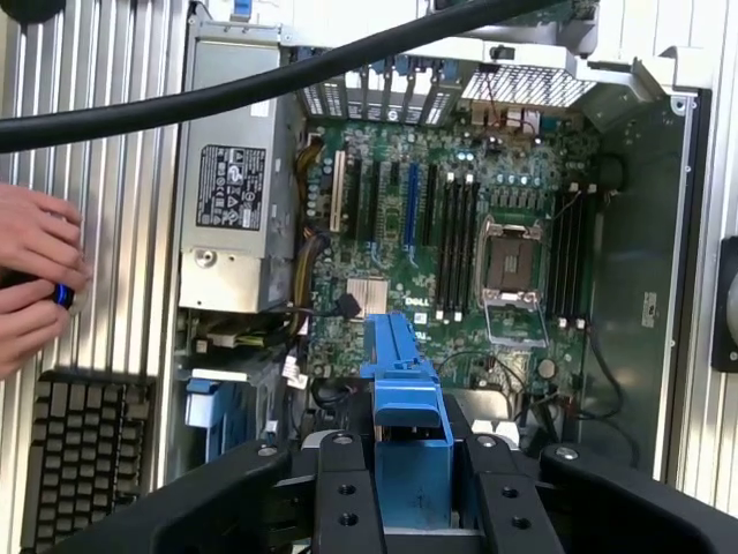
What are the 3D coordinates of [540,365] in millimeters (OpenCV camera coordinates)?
(193, 94, 509)

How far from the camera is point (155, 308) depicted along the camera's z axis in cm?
52.6

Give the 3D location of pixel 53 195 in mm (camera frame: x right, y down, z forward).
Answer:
(-364, -100, 519)

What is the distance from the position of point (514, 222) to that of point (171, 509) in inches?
18.95

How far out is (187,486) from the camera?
0.09 meters

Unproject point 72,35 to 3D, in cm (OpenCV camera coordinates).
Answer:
(-33.8, -28.1, 51.1)

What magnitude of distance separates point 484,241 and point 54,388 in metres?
0.50

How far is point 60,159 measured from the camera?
52.0 centimetres

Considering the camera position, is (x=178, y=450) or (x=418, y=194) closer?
(x=178, y=450)

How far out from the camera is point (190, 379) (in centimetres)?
36.8

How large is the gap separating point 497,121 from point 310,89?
0.20 m

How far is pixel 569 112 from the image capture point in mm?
478

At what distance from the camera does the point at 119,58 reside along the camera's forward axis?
513 mm

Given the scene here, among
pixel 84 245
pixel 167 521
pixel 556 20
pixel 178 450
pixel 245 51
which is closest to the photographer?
pixel 167 521

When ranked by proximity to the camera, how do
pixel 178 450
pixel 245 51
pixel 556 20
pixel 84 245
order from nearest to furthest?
pixel 245 51 < pixel 178 450 < pixel 556 20 < pixel 84 245

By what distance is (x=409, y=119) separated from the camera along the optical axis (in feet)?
1.61

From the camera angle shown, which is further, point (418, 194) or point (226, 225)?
point (418, 194)

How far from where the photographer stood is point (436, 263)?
507 millimetres

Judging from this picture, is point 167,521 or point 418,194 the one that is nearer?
point 167,521

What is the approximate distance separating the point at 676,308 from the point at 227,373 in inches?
14.31

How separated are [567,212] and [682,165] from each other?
15.0cm

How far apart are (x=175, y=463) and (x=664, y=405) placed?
16.15 inches

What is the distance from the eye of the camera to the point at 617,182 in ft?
1.54
